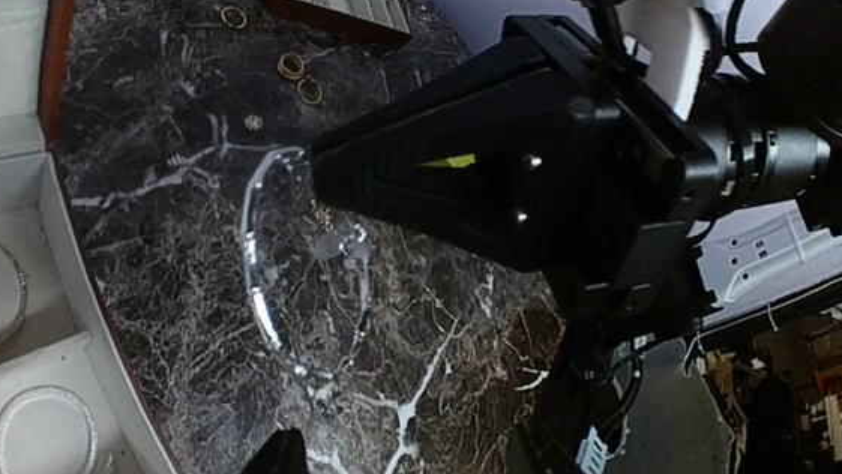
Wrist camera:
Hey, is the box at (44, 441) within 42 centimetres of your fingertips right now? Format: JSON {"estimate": true}
